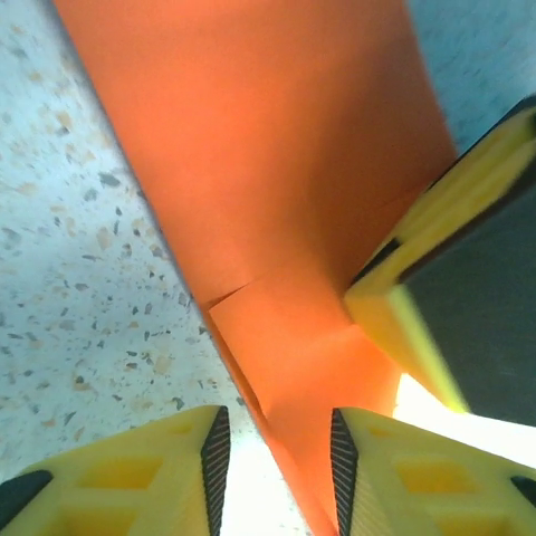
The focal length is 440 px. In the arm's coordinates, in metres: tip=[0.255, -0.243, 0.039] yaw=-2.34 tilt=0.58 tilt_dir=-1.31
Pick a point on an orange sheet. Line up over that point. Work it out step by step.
Orange sheet: pixel (278, 123)
Spot straight below the gripper: (247, 391)
Offset right in the picture: about 0.008 m
Offset up in the picture: about 0.075 m
Picture right, in the arm's axes = (cos(yaw), sin(yaw)) = (cos(-2.34), sin(-2.34)) = (-0.696, -0.718)
Picture up, in the arm's axes = (-sin(yaw), cos(yaw)) = (0.718, -0.696)
Move = offset right * picture right + offset up * picture up = 0.008 * (-0.696, -0.718) + 0.075 * (0.718, -0.696) = (0.048, -0.058) m
New position = tip + move = (0.255, -0.243) + (0.048, -0.058) = (0.303, -0.301) m
Length of the move = sqrt(0.048^2 + (-0.058)^2) = 0.075 m
Lined up before moving (within 0.02 m)? 0.075 >= 0.02, so no
